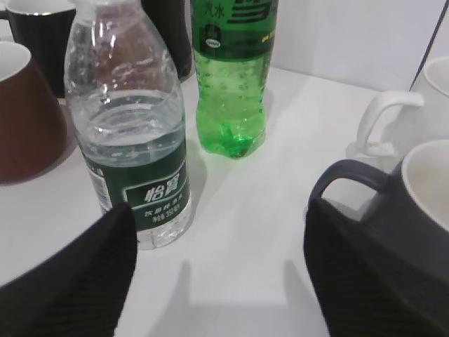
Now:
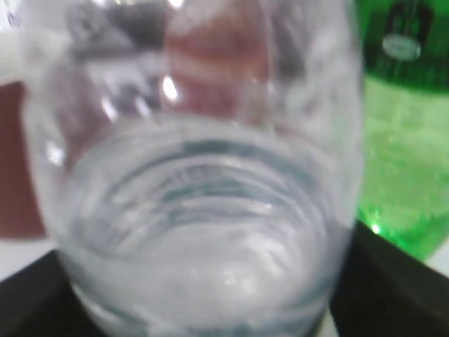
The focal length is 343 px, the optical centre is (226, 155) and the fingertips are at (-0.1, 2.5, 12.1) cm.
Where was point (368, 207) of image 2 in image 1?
[222, 123]
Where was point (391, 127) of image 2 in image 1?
[219, 78]
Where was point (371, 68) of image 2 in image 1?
[204, 52]
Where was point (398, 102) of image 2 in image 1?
[218, 66]
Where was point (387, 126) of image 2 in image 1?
[218, 77]
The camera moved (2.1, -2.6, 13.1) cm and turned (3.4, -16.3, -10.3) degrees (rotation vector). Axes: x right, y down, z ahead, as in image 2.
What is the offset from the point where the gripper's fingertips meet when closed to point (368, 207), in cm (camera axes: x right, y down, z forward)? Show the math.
Same point in image 1: (222, 123)
Lens distortion: small
With the camera's turn undone = (222, 123) rotated by (-3.4, 16.3, 10.3) degrees = (326, 151)
Parallax in y = 151 - 207 = -56 px
Pixels from centre = 151 - 155 = -4 px
Depth = (focal length * move down - pixels from centre * move ahead) / parallax = (343 * (-2.6) - (-4) * 13.1) / (-56) = (-891.8 - (-52.4)) / (-56) = -839.4 / (-56) = 15.0 cm
Right of the camera = (x - centre x) * depth / focal length = (368 - 226) * 15.0 / 343 = 6.2 cm
Down from the camera = (y - centre y) * depth / focal length = (207 - 155) * 15.0 / 343 = 2.3 cm
From the fingertips = (right, down, depth) - fingertips = (6.2, 2.3, 15.0) - (-0.1, 2.5, 12.1) = (6.3, -0.2, 2.9) cm
Between the fingers? no
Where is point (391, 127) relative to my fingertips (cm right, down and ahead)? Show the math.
Same point in image 1: (219, 78)
Lens distortion: small
With the camera's turn undone = (219, 78) rotated by (-3.4, 16.3, 10.3) degrees = (330, 105)
Parallax in x = 330 - 391 = -61 px
Pixels from centre = 330 - 226 = 104 px
Depth = (focal length * move right - pixels from centre * move ahead) / parallax = (343 * 2.1 - 104 * 13.1) / (-61) = (720.3 - 1362.4) / (-61) = -642.1 / (-61) = 10.5 cm
Right of the camera = (x - centre x) * depth / focal length = (391 - 226) * 10.5 / 343 = 5.1 cm
Down from the camera = (y - centre y) * depth / focal length = (127 - 155) * 10.5 / 343 = -0.9 cm
From the fingertips = (right, down, depth) - fingertips = (5.1, -0.9, 10.5) - (-0.1, 2.5, 12.1) = (5.2, -3.4, -1.6) cm
Between the fingers? no
